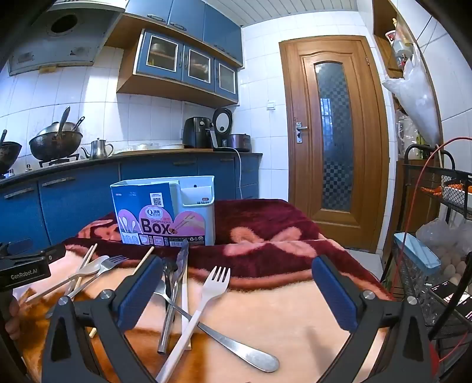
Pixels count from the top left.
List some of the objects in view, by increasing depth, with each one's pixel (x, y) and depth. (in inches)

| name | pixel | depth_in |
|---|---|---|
| white plastic fork | [216, 283] | 7.5 |
| metal fork | [109, 264] | 7.9 |
| metal spoon | [170, 267] | 8.6 |
| metal knife | [181, 261] | 9.1 |
| metal kettle | [98, 151] | 32.4 |
| black air fryer | [195, 135] | 48.4 |
| wooden door | [338, 156] | 48.5 |

